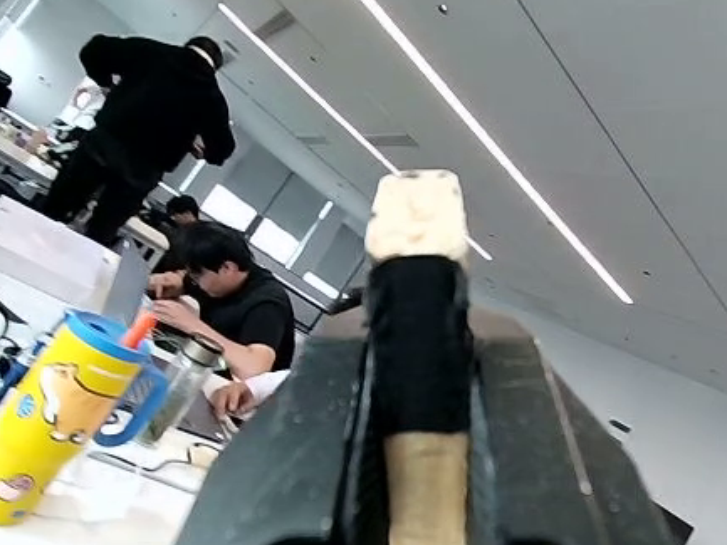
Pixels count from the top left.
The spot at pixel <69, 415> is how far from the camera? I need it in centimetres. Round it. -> Approx. 53 centimetres
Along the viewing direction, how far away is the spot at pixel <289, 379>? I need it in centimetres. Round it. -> Approx. 7 centimetres
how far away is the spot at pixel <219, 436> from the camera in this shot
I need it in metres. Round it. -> Approx. 1.04 metres
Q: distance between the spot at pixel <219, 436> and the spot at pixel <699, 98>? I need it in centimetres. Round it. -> Approx. 243 centimetres
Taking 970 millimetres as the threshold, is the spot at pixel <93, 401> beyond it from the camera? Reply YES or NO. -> NO
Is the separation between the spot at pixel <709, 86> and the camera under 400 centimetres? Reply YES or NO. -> YES
